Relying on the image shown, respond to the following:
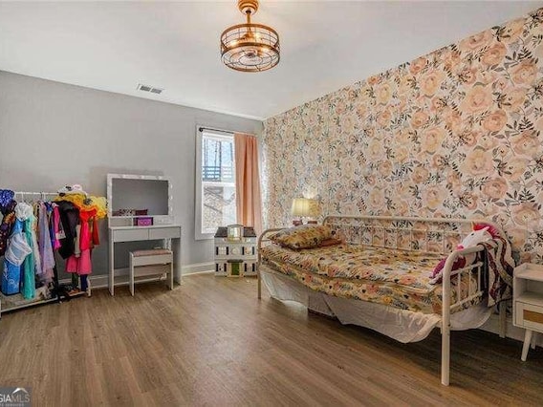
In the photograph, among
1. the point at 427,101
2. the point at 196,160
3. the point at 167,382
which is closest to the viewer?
the point at 167,382

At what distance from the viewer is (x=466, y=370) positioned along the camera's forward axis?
190 centimetres

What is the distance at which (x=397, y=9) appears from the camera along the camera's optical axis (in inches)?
85.1

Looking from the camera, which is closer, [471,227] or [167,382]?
[167,382]

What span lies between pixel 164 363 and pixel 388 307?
1.53 metres

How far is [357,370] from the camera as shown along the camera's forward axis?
1.90 m

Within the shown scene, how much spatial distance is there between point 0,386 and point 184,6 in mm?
2589

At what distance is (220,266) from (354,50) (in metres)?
3.09

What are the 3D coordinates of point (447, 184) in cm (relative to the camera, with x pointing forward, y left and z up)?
(266, -154, 16)

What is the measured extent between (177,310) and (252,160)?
260cm

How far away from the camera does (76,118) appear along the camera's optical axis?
3.64 m

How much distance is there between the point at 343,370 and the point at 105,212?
299 cm

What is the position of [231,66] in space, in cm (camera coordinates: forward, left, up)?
(240, 31, 107)

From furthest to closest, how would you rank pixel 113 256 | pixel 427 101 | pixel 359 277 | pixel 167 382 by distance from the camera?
pixel 113 256 > pixel 427 101 > pixel 359 277 > pixel 167 382

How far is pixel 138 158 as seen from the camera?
403 centimetres

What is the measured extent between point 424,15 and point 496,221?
1.65 m

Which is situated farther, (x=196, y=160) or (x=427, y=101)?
(x=196, y=160)

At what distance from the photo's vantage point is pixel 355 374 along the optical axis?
1858 millimetres

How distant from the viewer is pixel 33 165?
3.41m

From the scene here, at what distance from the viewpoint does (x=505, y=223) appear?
2.32 m

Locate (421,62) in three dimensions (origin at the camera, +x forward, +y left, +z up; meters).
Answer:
(2.85, -1.40, 1.32)

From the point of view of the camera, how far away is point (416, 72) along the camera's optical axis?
2.89 metres

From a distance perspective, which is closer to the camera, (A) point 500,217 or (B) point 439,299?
(B) point 439,299
